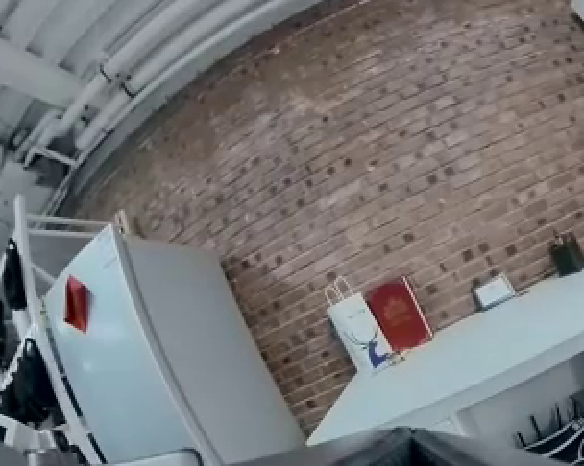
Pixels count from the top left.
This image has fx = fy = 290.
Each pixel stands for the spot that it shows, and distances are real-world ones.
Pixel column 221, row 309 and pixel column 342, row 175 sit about 74.5 cm from each other.
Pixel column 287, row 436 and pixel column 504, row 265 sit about 113.6 cm from each other.
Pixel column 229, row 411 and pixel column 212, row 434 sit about 12.7 cm from each other.
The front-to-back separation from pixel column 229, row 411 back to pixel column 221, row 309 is 32.1 cm.
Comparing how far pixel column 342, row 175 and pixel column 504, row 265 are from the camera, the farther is pixel column 342, row 175.
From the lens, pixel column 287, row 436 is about 104.1 cm away.
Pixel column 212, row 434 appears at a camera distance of 77.5 cm.
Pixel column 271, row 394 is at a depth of 114.0 cm.
